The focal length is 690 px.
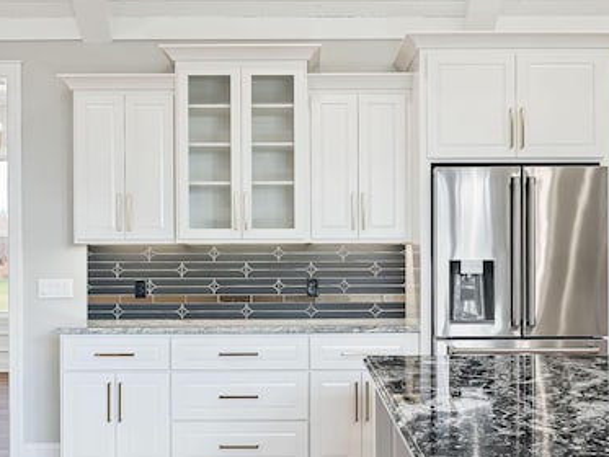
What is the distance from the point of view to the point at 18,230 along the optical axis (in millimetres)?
4101

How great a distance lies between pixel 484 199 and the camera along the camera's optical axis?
362 cm

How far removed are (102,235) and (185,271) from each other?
57 centimetres

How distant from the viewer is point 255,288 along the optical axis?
167 inches

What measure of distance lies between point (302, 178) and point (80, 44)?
61.6 inches

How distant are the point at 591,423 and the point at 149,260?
124 inches

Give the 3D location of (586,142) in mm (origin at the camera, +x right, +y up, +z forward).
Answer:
(1511, 456, 3706)

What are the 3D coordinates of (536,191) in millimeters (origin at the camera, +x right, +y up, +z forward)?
(1209, 189, 3602)

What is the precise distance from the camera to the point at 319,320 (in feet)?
13.5

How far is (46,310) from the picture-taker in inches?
162

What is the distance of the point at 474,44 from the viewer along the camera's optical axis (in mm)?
3707

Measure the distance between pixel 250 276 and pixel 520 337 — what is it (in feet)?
5.33

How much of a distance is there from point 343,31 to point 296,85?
1.59ft

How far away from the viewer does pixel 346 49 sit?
13.6 ft

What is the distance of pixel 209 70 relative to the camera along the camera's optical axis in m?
3.90

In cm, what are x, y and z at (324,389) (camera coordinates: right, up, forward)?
(11, -86, 364)

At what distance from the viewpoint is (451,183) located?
11.9 ft

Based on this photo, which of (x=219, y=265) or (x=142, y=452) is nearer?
(x=142, y=452)

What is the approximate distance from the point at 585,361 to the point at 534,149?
61.8 inches
